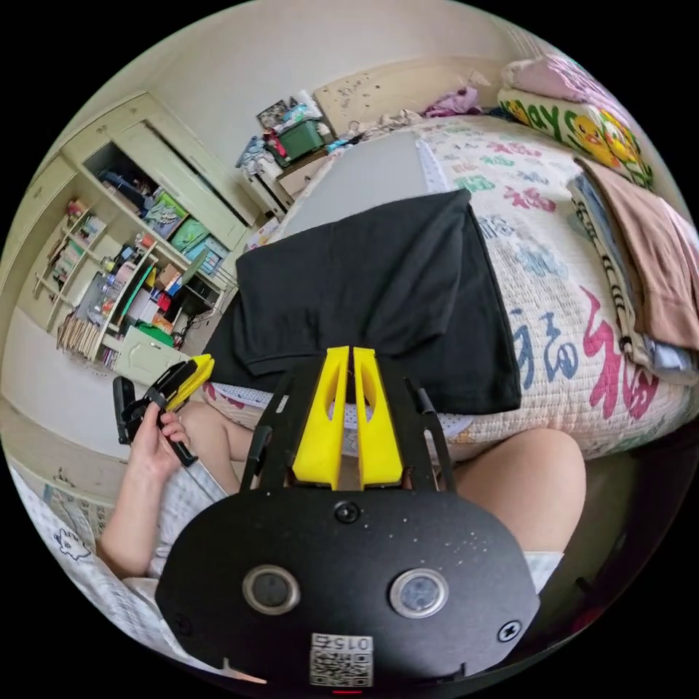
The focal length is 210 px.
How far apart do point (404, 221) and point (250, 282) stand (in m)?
0.430

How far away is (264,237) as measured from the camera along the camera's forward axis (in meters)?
2.170

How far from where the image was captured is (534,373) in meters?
0.237

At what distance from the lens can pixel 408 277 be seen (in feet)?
1.166

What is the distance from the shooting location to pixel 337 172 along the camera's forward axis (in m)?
0.952

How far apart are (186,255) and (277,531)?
10.851 ft

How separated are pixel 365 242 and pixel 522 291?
35.2 cm

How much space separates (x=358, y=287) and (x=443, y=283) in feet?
0.539

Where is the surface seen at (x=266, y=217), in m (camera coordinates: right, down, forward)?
(-1.554, -2.477, 2.951)

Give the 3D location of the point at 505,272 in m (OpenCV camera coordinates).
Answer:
(0.298, -0.169, 0.322)

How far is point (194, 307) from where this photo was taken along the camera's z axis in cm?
238.2

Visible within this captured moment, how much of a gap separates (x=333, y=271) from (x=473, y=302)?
1.002ft

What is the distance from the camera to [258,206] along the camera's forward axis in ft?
9.179

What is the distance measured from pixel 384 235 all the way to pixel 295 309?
0.266 metres

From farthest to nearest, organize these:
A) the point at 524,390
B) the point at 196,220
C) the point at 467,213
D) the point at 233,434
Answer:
the point at 196,220 > the point at 233,434 > the point at 467,213 > the point at 524,390

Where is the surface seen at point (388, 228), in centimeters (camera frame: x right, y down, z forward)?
(8.0, -30.6, 43.0)

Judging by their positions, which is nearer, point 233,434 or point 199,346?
point 233,434

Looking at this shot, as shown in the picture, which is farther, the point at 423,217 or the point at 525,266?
the point at 423,217

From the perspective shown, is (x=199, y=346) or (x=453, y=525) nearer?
(x=453, y=525)

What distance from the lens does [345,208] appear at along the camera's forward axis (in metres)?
0.651

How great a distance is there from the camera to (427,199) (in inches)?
16.23

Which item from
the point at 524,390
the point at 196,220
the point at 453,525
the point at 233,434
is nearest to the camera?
the point at 453,525

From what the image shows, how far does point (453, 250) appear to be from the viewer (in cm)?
34.4
